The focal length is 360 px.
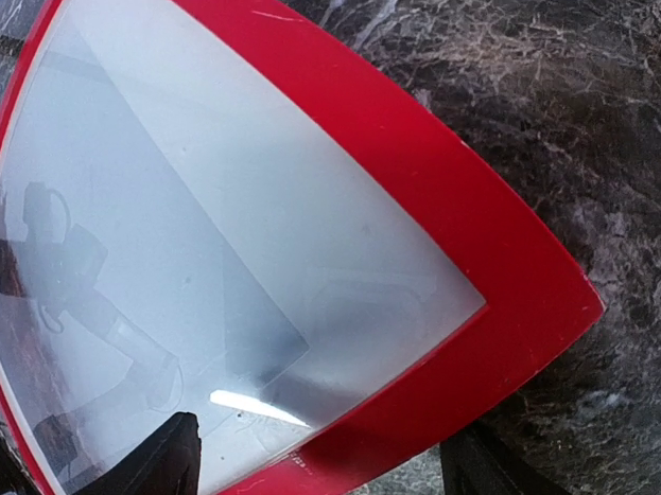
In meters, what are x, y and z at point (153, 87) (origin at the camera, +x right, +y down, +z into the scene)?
(-0.071, -0.065, 0.125)

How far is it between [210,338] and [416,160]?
0.089m

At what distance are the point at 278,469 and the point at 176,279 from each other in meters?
0.075

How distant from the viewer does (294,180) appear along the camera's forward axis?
0.337ft

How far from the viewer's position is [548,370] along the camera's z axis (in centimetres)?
8.5

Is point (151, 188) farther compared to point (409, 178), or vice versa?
point (151, 188)

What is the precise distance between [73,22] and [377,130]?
8.53 inches

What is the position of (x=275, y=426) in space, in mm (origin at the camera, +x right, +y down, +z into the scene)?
(-18, 60, 110)

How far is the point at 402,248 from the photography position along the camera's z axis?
0.092 m

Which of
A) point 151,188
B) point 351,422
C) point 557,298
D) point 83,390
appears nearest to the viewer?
point 557,298

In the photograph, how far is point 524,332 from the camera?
0.243 feet

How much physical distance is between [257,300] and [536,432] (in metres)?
0.095

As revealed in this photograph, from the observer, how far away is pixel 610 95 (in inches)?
2.89

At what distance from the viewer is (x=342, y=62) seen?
9.0 cm

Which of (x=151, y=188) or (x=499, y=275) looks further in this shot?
(x=151, y=188)

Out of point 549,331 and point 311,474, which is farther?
point 311,474

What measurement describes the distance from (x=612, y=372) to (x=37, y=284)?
0.288 m

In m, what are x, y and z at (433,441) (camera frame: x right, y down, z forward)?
(0.027, 0.051, 0.083)

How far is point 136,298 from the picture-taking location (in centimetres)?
13.5

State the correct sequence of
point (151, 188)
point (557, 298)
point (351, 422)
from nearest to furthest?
point (557, 298) < point (351, 422) < point (151, 188)

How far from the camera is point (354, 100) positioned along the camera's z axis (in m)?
0.089

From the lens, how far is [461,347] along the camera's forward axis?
8.1cm

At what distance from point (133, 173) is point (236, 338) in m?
0.080
